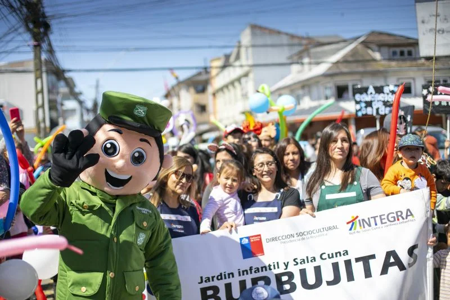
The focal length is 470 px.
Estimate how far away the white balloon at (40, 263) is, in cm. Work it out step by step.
Opposite edges: (22, 258), (59, 258)
Real size ≈ 29.1 cm
Size in the image = 59 - 22 = 37 px
Distance = focal length × real size / size in the image = 470 × 29.1 / 37 = 369.6 cm
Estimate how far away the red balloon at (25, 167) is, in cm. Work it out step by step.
Opposite edges: (16, 149), (35, 180)
Real size ≈ 40.4 cm
Size in the image = √((35 - 16)² + (180 - 149)²) = 36 px
Distance = focal length × real size / size in the image = 470 × 40.4 / 36 = 527.4 cm
